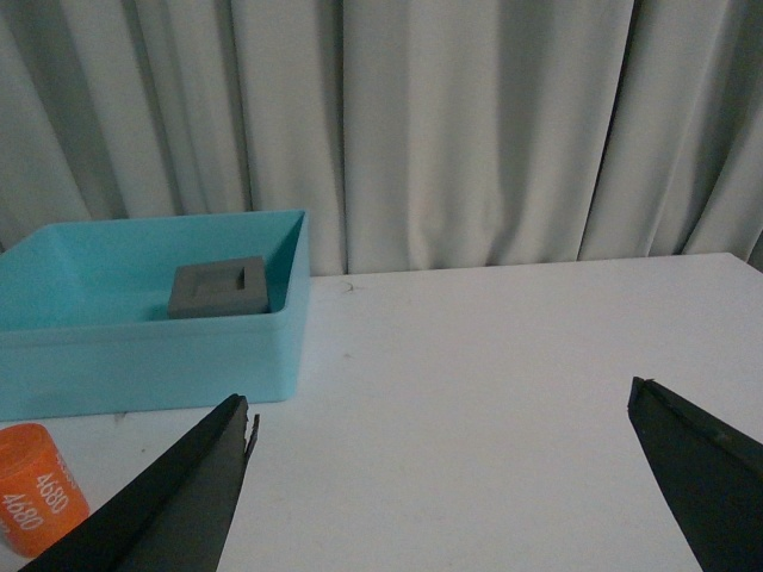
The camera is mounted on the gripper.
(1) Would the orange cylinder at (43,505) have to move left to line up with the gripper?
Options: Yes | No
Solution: No
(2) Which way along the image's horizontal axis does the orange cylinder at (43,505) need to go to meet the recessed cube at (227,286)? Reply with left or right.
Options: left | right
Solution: right
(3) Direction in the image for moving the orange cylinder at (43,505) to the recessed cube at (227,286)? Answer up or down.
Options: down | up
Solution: up
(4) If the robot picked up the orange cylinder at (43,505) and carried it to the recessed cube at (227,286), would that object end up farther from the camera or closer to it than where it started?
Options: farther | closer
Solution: farther
